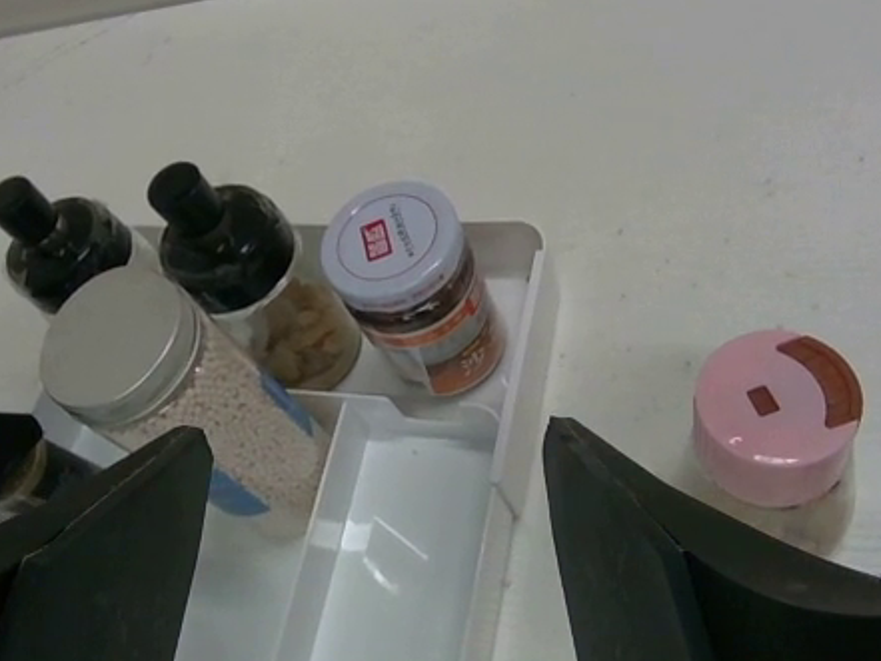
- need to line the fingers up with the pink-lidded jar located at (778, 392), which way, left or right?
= right
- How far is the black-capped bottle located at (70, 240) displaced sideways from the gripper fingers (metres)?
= 0.149 left
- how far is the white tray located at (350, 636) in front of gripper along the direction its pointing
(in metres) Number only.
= 0.041
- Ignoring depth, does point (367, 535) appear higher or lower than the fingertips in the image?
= lower
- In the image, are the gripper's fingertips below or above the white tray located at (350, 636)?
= above
